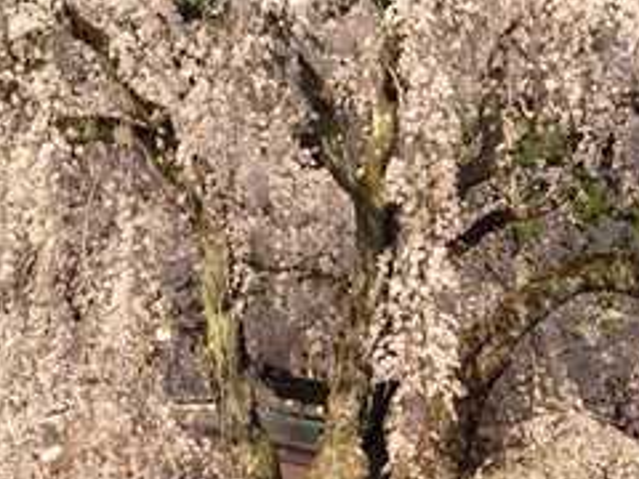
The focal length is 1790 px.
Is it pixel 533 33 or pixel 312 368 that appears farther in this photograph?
pixel 312 368

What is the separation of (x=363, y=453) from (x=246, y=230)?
6.54 feet

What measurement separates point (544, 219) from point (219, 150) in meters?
3.66

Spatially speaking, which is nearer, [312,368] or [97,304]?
[97,304]

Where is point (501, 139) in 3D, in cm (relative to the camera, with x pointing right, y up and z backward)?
(142, 78, -1391)

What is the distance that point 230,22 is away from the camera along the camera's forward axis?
45.9ft

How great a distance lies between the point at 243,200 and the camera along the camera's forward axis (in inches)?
552

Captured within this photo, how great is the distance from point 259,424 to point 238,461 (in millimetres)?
401

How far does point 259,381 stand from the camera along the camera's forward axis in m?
15.0

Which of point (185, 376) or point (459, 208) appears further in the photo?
point (185, 376)

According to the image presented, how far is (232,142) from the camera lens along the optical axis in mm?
13669

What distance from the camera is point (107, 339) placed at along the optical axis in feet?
42.3

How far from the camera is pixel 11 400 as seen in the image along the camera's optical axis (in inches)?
509

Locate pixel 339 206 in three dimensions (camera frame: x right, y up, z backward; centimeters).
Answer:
(18, 29, -1563)

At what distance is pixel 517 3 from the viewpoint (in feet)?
43.3

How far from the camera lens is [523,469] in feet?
42.2

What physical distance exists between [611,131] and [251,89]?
2.89 metres

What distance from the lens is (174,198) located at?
14.1 m

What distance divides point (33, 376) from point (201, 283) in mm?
1802

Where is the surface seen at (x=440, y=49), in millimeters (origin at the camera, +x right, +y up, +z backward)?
(888, 1392, -13100)

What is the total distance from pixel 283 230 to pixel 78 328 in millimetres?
2500
